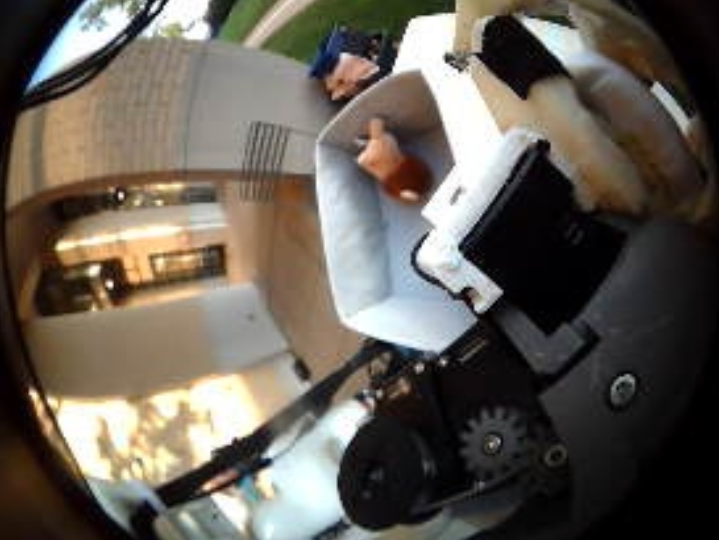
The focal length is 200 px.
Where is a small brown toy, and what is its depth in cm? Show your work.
Location: (404, 175)
Endpoints: (369, 141), (423, 195)
Span in the image = sqrt((423 - 369)**2 + (195 - 141)**2) = 76 px
Real span ~ 13.2 cm
Distance from the camera = focal length * real span / span in the image = 200 * 13.2 / 76 = 34.7 cm
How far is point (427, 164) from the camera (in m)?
0.34
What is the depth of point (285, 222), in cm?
257.3
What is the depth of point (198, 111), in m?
0.81
